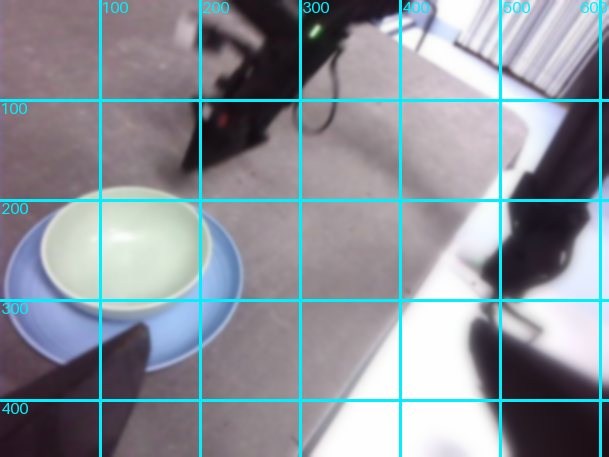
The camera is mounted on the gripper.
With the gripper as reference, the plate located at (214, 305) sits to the left.
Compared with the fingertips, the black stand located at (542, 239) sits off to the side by 25.5 cm to the right.
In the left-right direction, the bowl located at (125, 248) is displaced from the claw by 19.3 cm to the left.
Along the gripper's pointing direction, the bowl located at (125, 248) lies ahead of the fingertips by 30.5 cm.
